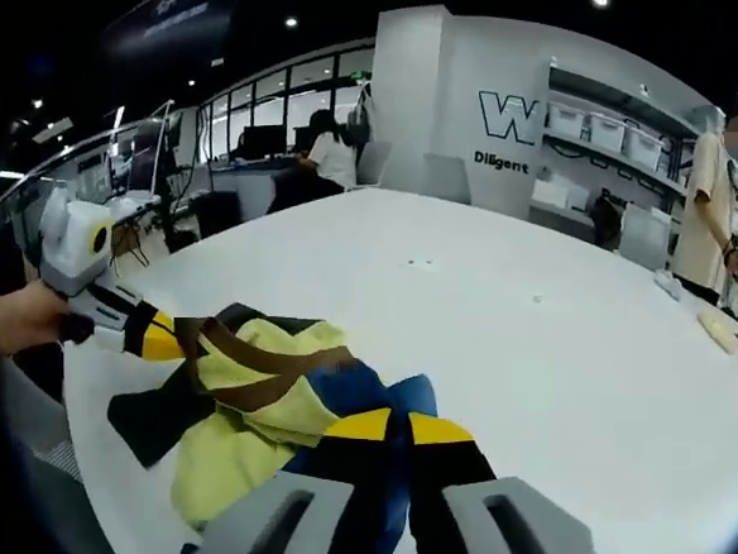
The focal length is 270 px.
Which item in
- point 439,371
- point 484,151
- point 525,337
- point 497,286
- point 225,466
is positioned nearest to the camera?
point 225,466

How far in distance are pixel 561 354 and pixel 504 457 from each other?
174mm

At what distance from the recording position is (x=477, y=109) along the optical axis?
6.534 ft

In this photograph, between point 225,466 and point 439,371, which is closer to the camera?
point 225,466

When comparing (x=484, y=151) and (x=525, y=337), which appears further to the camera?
(x=484, y=151)

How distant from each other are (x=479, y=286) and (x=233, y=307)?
365 millimetres

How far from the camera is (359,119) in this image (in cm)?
223.9

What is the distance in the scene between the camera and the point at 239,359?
0.623 feet

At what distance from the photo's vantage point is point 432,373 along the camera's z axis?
0.249 meters

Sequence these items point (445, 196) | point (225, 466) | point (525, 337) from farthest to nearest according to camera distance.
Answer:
point (445, 196), point (525, 337), point (225, 466)

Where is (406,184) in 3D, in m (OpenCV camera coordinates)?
(0.326, -0.847, 2.305)

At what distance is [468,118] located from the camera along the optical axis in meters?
2.069

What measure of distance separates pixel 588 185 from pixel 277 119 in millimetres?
4403

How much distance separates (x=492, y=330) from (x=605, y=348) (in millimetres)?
194

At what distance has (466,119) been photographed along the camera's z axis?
2.083m

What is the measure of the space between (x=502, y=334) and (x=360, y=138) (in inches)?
92.42

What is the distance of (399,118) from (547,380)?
2468mm

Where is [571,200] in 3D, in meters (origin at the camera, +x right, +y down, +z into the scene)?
(1.582, -0.639, 1.601)

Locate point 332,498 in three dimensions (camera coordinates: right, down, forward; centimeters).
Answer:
(-1.1, 5.5, 4.9)

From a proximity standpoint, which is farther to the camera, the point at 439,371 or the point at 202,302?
the point at 202,302

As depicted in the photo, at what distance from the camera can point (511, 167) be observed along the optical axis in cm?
206.3

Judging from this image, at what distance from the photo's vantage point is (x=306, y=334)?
28.4cm

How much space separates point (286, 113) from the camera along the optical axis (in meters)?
3.560
